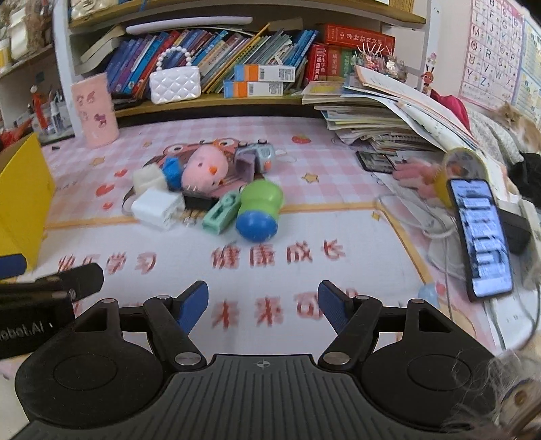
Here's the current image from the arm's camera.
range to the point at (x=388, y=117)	15.4 inches
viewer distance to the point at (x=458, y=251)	9.6 inches
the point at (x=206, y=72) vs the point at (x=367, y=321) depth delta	18.7 inches
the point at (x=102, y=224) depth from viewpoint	11.2 inches
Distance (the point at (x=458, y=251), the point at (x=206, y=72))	25.5 inches
